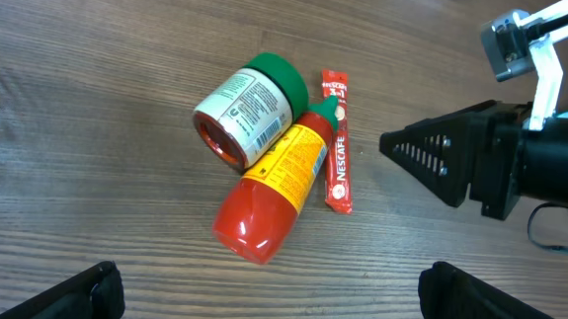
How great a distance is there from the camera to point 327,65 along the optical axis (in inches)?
14.24

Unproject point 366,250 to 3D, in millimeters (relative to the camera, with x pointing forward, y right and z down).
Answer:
(339, 88, 96)

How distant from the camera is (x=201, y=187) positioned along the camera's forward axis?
287mm

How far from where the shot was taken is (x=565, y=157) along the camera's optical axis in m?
0.195

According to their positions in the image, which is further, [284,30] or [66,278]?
[284,30]

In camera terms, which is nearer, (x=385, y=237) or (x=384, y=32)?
(x=385, y=237)

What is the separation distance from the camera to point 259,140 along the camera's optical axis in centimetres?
25.2

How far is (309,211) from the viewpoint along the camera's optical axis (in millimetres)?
322

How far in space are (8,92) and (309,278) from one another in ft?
0.991

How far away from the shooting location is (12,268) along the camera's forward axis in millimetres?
227

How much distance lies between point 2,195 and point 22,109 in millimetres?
68

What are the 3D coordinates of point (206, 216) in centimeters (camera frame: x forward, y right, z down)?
(28.4, -6.9, 5.1)

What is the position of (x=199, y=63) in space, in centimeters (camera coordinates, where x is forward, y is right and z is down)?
(30.7, -8.2, -9.2)

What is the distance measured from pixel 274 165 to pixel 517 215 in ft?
1.220

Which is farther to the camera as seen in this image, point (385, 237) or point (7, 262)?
point (385, 237)

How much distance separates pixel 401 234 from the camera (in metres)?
0.359

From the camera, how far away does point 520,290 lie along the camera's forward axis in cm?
41.2

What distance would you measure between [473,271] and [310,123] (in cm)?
28.3

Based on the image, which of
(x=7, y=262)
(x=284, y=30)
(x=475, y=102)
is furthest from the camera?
(x=475, y=102)

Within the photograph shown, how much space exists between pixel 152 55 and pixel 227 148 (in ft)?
0.384

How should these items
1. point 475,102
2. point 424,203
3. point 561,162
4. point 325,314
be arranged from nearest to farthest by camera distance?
point 561,162 → point 325,314 → point 424,203 → point 475,102

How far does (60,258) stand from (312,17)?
1.110 feet

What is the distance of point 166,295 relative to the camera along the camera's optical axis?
261mm
